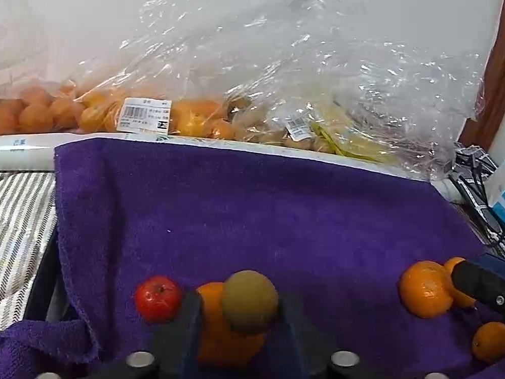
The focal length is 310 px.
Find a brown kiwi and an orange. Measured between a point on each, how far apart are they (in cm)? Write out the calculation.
Brown kiwi: at (249, 300), depth ≈ 11.1 cm
Orange: at (222, 340), depth ≈ 12.4 cm
Gap across the image ≈ 2.4 cm
Depth gap = 12.4 - 11.1 = 1.3 cm
Total distance = √(gap across the image² + depth gap²) = √(2.4² + 1.3²) = 2.7 cm
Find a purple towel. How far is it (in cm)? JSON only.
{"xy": [246, 214], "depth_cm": 23.5}
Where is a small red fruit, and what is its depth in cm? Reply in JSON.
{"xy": [158, 298], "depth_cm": 14.5}
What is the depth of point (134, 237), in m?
0.194
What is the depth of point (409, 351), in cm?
16.5
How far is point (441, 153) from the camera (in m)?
0.276
